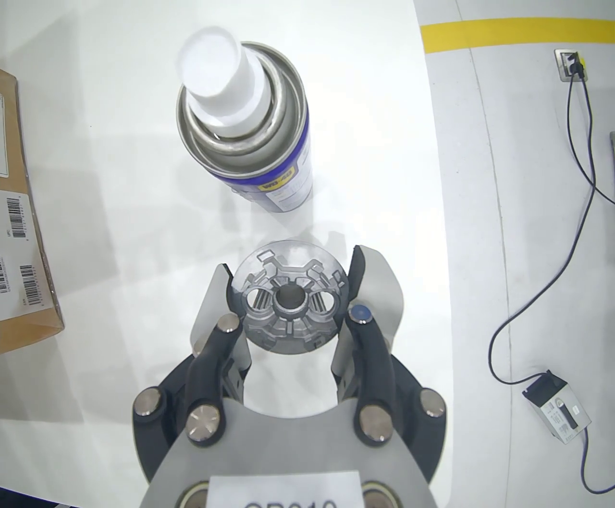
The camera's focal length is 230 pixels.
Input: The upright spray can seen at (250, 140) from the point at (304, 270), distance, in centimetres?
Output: approx. 5.6 cm
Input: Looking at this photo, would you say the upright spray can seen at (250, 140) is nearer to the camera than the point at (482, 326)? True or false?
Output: true
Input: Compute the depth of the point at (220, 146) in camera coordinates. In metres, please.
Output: approx. 0.069 m
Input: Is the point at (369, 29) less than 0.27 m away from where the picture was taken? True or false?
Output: true
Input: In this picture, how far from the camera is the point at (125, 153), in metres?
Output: approx. 0.176 m
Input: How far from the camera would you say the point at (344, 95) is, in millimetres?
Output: approx. 156 mm
